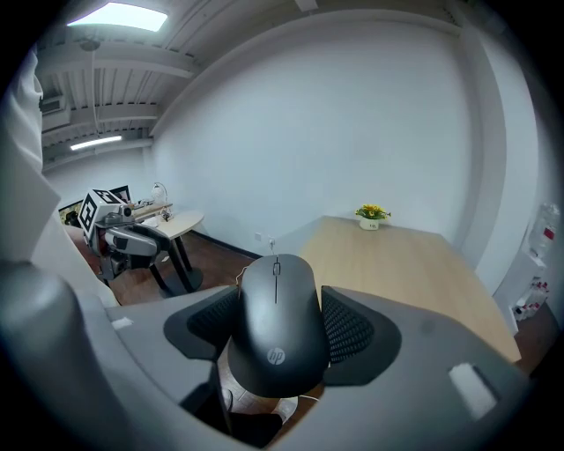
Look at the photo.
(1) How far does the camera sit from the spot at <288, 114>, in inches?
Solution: Somewhere near 36.4 inches.
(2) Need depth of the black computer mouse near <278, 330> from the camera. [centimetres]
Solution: It's roughly 6.5 centimetres from the lens.
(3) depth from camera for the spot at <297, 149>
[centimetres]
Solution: About 100.8 centimetres.
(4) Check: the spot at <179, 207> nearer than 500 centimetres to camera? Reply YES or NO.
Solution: YES
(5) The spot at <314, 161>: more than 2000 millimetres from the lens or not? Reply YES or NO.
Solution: NO
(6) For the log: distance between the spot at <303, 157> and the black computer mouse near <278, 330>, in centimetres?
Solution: 113.2 centimetres
